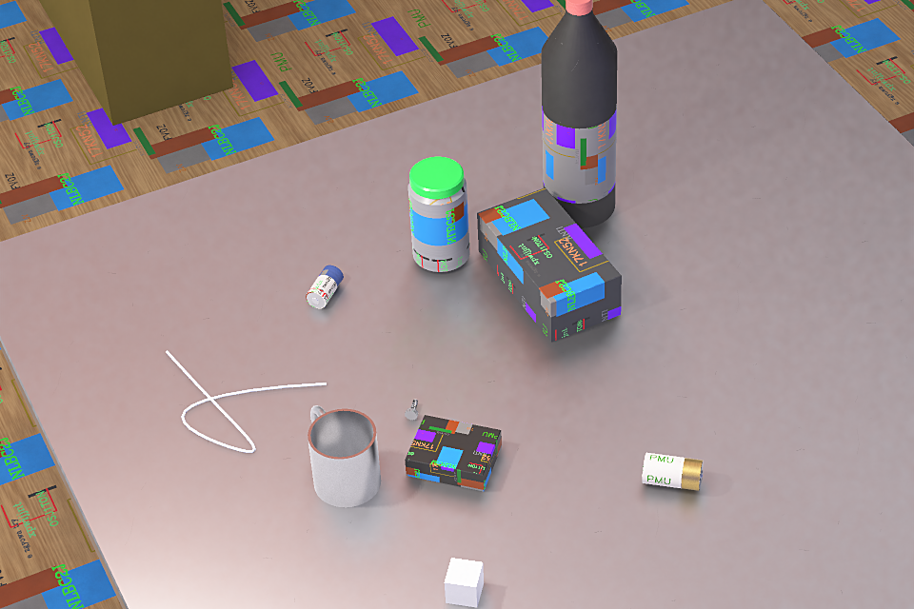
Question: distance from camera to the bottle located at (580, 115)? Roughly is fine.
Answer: The bottle located at (580, 115) sits about 245 centimeters away.

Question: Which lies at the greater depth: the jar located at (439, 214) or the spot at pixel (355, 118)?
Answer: That's the spot at pixel (355, 118).

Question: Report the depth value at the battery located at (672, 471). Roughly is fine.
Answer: 224 centimeters or so.

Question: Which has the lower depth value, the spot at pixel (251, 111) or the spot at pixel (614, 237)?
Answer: Going with the spot at pixel (614, 237).

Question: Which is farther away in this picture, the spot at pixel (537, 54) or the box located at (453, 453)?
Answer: The spot at pixel (537, 54) sits farther back.

